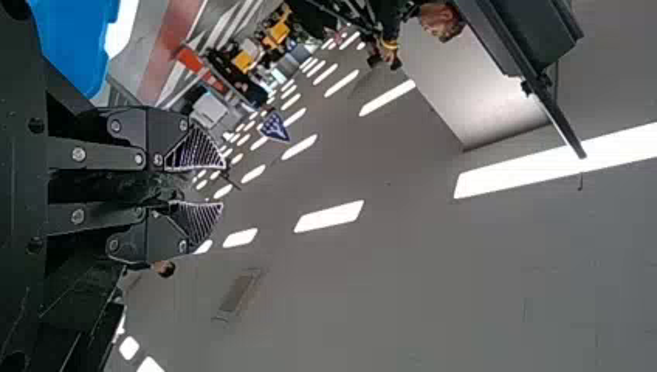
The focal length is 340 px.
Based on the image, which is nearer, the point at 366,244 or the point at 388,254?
the point at 388,254

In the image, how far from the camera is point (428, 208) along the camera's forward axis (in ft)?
9.122

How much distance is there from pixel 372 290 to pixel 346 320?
306 mm

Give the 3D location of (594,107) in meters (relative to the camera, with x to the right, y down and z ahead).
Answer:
(1.797, -0.523, 2.249)

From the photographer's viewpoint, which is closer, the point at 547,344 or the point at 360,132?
the point at 547,344

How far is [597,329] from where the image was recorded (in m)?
1.406

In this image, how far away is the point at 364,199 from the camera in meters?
3.651

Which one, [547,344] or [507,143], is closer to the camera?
[547,344]

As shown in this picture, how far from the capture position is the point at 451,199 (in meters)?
2.647

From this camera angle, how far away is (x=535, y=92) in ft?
5.039

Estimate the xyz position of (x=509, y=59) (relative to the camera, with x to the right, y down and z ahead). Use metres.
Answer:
(0.836, -0.582, 1.545)

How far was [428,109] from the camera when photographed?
13.223 ft

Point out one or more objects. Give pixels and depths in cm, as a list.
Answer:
- gray ceiling (388, 295): 243.8 cm

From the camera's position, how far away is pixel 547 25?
1.413 meters

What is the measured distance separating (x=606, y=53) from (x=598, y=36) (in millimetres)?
300

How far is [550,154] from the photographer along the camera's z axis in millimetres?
2231

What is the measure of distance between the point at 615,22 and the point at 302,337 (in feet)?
11.804

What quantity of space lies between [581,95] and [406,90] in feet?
8.764
